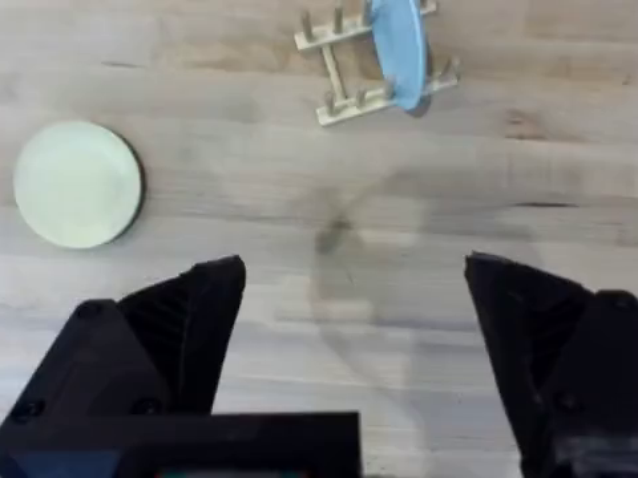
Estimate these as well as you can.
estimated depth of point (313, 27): 43.5 cm
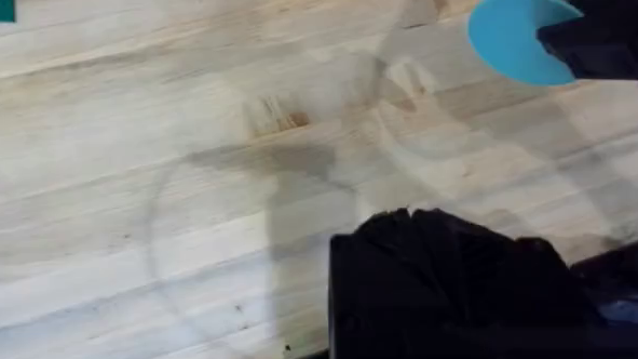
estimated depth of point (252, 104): 49.6 cm
